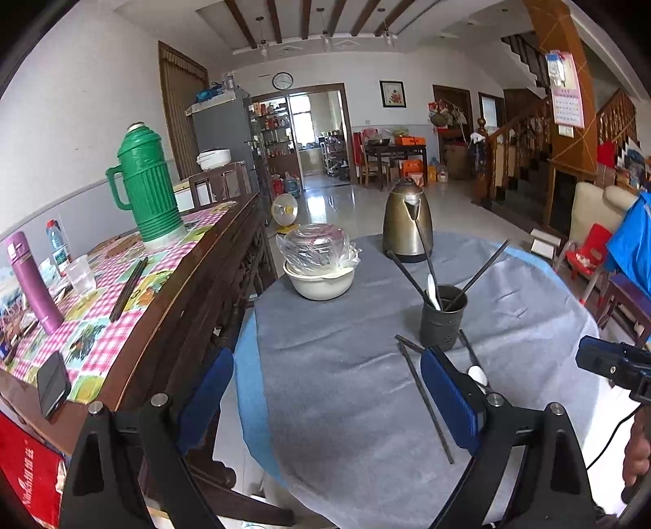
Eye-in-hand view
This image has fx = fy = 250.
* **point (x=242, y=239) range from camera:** 0.7 meters
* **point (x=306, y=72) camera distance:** 3.3 meters
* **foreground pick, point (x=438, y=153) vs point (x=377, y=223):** Point (x=377, y=223)
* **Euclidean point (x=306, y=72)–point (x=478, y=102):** 3.6 meters
